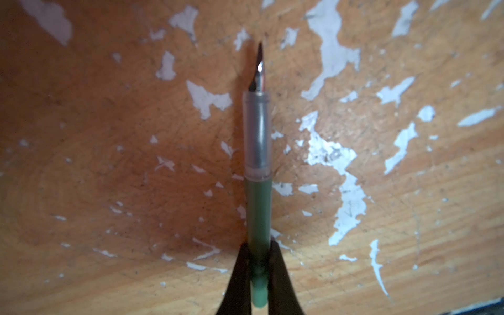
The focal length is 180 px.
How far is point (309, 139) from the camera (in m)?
0.073
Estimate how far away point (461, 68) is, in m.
0.066
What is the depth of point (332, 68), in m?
0.064
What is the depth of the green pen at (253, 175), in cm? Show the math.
True size ≈ 1.1 cm
Edge pixels: (244, 175), (271, 175)
Size in the image = 271 − 244 = 27 px
Depth = focal length × true size ÷ size in the image = 180 × 1.1 ÷ 27 = 7.3 cm
